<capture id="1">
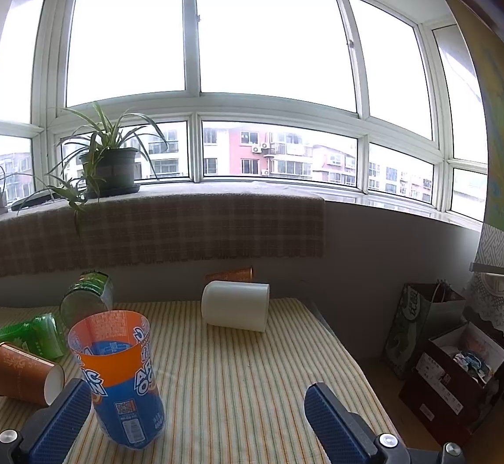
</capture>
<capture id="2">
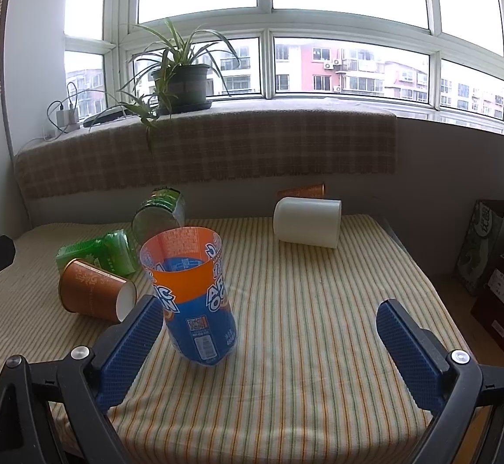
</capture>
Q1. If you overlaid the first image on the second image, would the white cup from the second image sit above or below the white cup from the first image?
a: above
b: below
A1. a: above

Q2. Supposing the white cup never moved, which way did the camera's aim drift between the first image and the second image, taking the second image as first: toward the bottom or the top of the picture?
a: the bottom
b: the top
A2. b: the top

